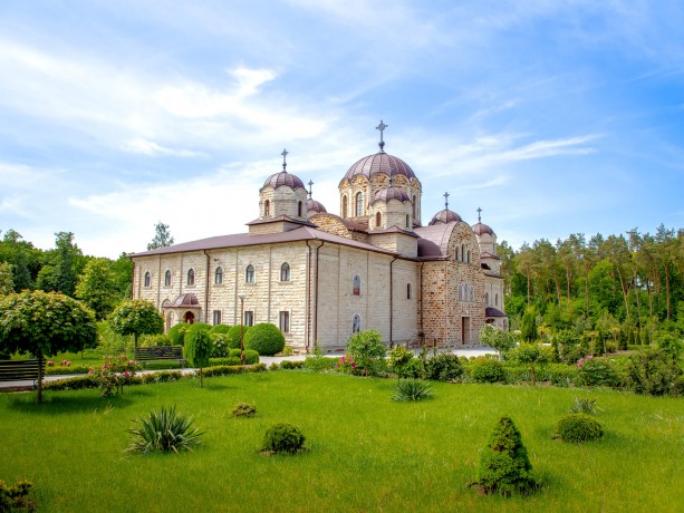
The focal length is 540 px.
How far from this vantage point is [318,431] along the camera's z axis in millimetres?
9707

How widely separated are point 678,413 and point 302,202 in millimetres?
24337

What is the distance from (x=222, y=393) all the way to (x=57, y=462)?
6468 mm

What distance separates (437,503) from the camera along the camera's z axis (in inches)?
237

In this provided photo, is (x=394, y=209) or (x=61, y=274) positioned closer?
(x=394, y=209)

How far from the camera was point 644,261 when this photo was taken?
167ft

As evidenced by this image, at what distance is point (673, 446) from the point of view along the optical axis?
26.1 ft

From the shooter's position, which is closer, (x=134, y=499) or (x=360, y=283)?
(x=134, y=499)

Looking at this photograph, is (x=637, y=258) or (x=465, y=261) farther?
(x=637, y=258)

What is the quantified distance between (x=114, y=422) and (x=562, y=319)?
4700 centimetres

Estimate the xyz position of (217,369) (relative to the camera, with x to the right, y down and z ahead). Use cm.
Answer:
(-408, 370, 1757)

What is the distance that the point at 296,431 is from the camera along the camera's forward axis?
27.4ft

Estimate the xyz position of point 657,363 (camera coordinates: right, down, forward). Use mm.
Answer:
(8062, 2721, 13635)

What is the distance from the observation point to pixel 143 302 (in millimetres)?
21889

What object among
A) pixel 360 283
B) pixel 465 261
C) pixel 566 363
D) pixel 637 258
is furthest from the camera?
pixel 637 258

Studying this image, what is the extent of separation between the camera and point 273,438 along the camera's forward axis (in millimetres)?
8205

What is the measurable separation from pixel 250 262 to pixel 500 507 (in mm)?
24524

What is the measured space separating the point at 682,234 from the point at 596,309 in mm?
10613

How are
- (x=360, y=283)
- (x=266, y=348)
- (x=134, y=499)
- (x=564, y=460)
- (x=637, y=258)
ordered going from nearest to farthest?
(x=134, y=499)
(x=564, y=460)
(x=266, y=348)
(x=360, y=283)
(x=637, y=258)

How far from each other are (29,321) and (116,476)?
6137 millimetres

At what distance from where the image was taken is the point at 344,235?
3278 cm

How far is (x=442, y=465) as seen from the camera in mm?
7479

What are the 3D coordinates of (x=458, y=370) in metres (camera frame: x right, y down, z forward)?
(3.63, 3.58, 16.78)
